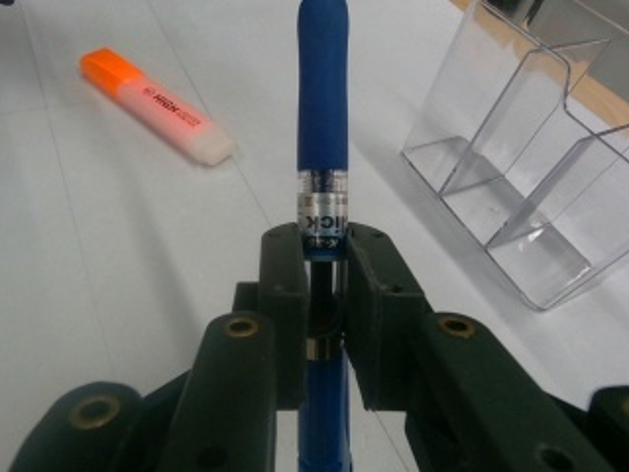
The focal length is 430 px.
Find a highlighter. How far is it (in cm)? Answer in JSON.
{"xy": [160, 105], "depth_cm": 25.1}
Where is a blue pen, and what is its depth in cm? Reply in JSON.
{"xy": [321, 97], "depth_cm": 9.5}
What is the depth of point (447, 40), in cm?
38.5
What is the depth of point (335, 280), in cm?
9.7
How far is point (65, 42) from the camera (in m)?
0.297
